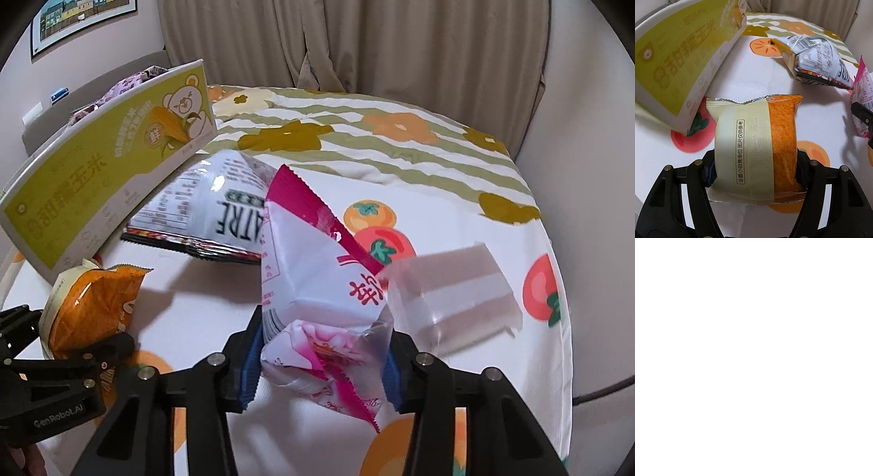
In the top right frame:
The depth of point 815,123 exceeds that of point 806,175 by 0.071 meters.
The estimated depth of the large yellow-green cardboard box at 672,55 from the camera is 0.068 meters.
Relative to the camera, point 771,136 sits at a depth of 0.067 meters.
The z-distance from the camera to point 792,196 is 0.062 meters.
From where the picture was taken, point 672,114 is about 0.090 meters away.
Along the camera's viewing axis, point 763,113 is 0.074 meters out.
The 3D distance between the large yellow-green cardboard box at 672,55 and point 672,114 comes to 0.056 meters.
In camera coordinates, point 665,69 has a depth of 0.067 meters.
